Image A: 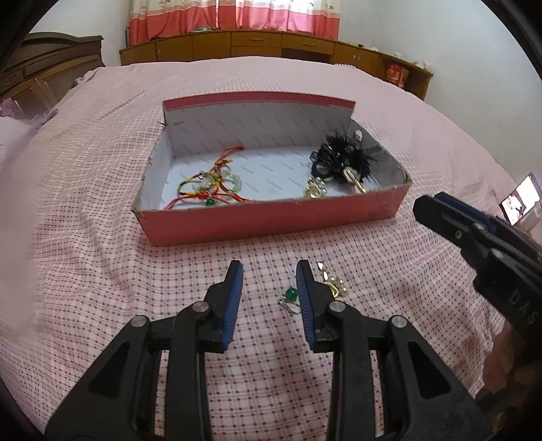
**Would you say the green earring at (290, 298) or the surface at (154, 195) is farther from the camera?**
I think the surface at (154, 195).

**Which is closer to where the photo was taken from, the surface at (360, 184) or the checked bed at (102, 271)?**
The checked bed at (102, 271), by the look of it.

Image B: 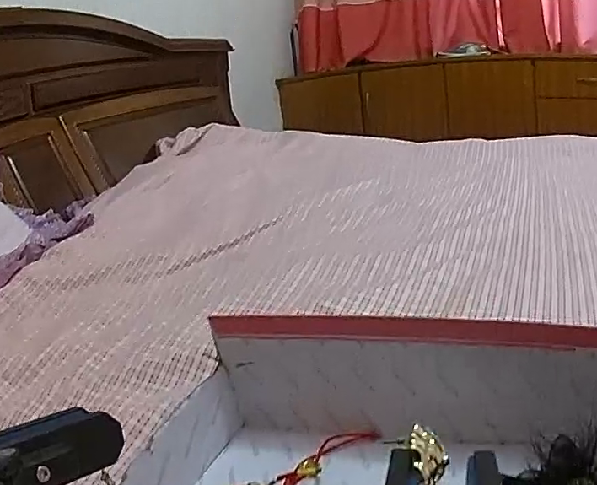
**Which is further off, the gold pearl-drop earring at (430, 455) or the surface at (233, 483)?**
The surface at (233, 483) is the more distant one.

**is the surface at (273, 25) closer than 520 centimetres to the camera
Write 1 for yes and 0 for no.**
1

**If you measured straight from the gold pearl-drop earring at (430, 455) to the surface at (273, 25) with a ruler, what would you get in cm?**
Roughly 246.1 centimetres.

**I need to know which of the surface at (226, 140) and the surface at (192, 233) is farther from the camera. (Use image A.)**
The surface at (226, 140) is farther.

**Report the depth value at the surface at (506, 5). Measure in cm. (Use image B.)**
The depth is 209.9 centimetres.

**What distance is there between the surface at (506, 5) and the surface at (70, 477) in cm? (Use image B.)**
It comes to 249.3 centimetres.

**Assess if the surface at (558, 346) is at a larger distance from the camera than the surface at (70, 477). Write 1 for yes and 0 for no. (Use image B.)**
1

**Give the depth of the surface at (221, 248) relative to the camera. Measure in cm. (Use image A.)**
Estimated at 17.4 centimetres.

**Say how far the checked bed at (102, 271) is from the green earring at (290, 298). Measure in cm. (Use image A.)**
roughly 17.0 centimetres

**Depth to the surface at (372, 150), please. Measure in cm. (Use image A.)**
Depth: 24.6 centimetres.

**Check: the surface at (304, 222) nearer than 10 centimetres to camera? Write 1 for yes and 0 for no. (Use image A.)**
0

